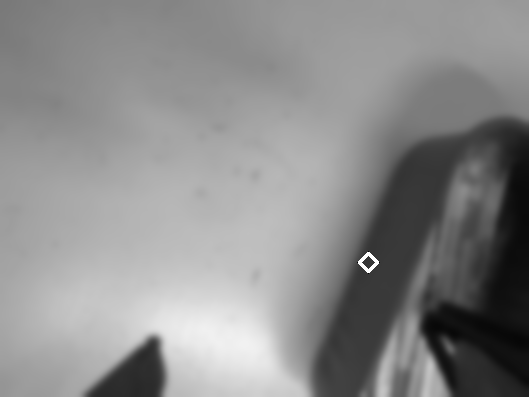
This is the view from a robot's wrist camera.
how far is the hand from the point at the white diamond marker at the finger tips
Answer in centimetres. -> 12.8 cm.
